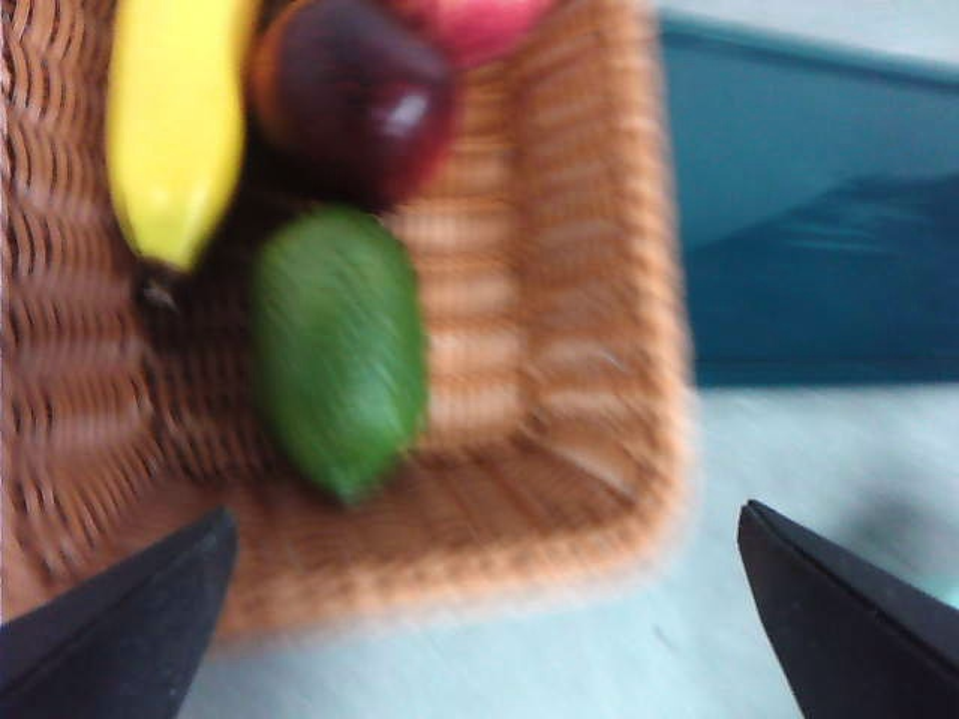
After a horizontal flip of this photo, the banana would be on which side of the gripper: right or left? -> right
Which edge of the image, right or left, is the gripper closer to than the banana is? -> right
